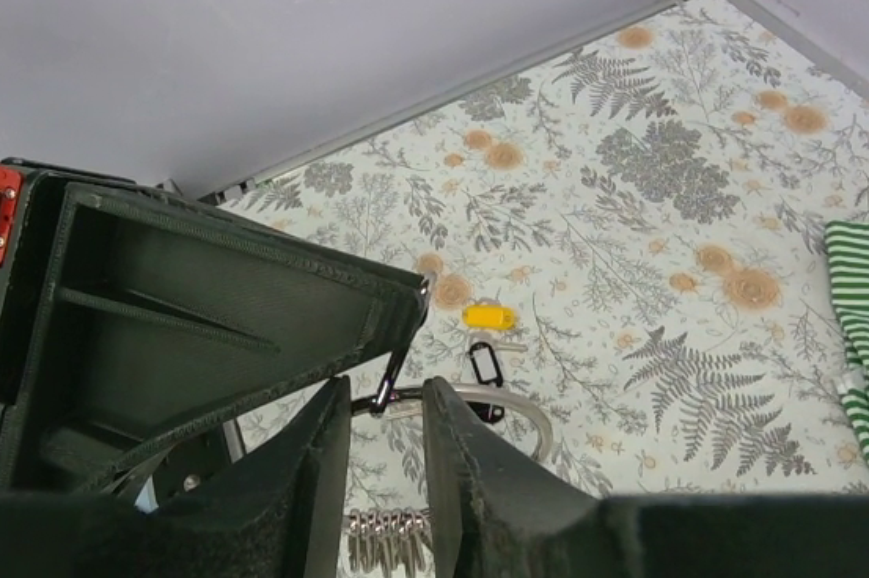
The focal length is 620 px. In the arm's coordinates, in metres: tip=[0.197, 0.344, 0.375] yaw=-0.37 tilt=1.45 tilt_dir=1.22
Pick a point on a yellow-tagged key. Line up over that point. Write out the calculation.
Yellow-tagged key: pixel (476, 316)
Where the gripper would land: (387, 388)
Gap right in the image ≈ 0.008 m
Gap up in the image ≈ 0.242 m
Image right, in the arm's axes = (cos(yaw), sin(yaw)) = (cos(-0.37), sin(-0.37)) = (0.932, -0.362)
Image up, in the arm's axes = (-sin(yaw), cos(yaw)) = (0.362, 0.932)
Move = gap right × image right + gap up × image up = 0.008 × (0.932, -0.362) + 0.242 × (0.362, 0.932) = (0.095, 0.223) m
New position = tip + move = (0.197, 0.344) + (0.095, 0.223) = (0.292, 0.567) m
Distance to move = √(0.095² + 0.223²) = 0.242 m
Lined up before moving (within 0.02 m)? 0.242 ≥ 0.02, so no
